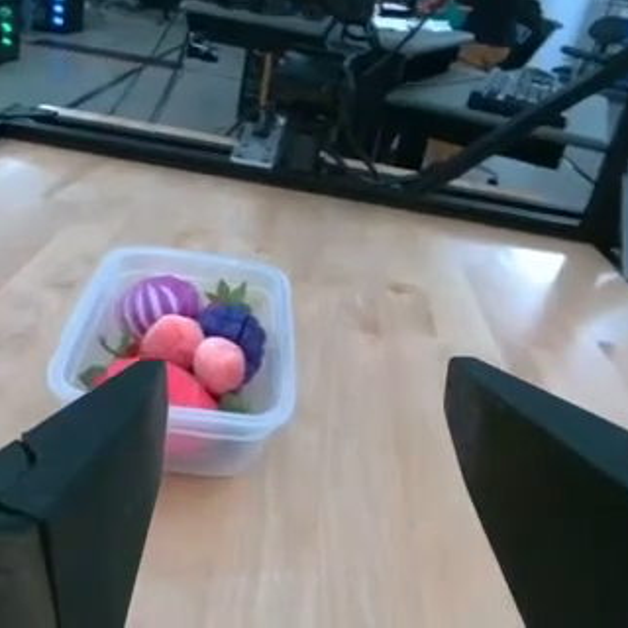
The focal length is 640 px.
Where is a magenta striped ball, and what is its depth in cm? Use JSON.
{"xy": [163, 295], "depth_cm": 39.1}
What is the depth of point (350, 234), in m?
0.64
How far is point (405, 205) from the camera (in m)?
0.74
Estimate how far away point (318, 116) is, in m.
0.74
